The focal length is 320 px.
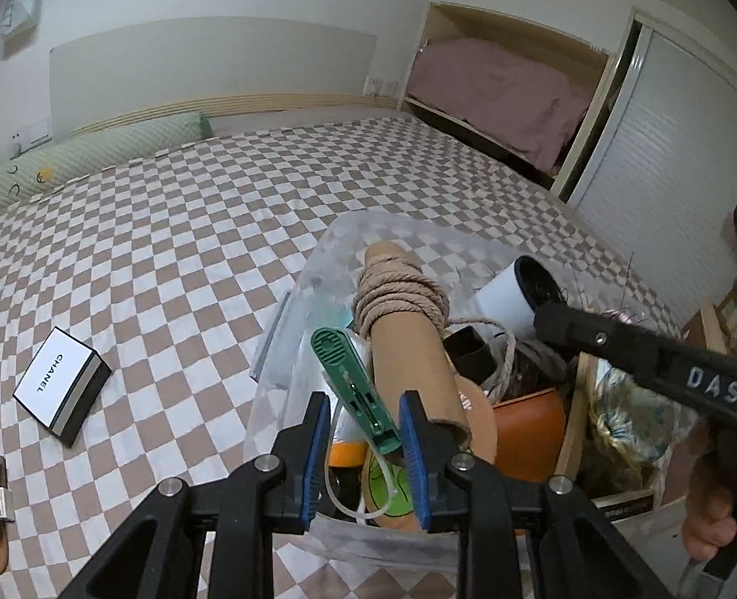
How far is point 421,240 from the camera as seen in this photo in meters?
0.286

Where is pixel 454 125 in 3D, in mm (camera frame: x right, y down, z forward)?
(366, -750, 1211)

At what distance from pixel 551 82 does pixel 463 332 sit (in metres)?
1.136

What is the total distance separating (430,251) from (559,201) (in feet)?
3.027

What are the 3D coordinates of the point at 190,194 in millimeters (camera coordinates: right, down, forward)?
(-372, -228, 583)

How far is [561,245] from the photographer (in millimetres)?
751

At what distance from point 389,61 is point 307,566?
153.8 centimetres

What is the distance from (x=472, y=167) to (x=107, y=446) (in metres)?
1.127

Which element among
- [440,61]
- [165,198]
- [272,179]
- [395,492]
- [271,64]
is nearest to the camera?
[395,492]

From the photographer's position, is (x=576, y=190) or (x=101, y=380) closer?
(x=101, y=380)

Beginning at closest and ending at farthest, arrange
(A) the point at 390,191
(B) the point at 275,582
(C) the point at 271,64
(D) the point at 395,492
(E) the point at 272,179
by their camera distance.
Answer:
(D) the point at 395,492, (B) the point at 275,582, (E) the point at 272,179, (A) the point at 390,191, (C) the point at 271,64

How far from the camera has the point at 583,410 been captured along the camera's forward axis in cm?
17.5

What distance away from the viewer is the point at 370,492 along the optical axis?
16.9 cm

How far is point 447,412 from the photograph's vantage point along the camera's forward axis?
0.129m

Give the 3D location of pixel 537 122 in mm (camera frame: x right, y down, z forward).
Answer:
(577, -616, 881)

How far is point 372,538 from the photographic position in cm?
10.2

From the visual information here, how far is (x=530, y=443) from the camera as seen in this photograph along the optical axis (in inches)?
5.75

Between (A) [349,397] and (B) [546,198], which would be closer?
(A) [349,397]

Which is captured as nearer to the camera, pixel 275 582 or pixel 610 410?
pixel 610 410

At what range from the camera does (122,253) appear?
0.424 m

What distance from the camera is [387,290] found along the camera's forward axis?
204 mm

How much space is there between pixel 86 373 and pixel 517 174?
1238mm

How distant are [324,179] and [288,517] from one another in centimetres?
73.1
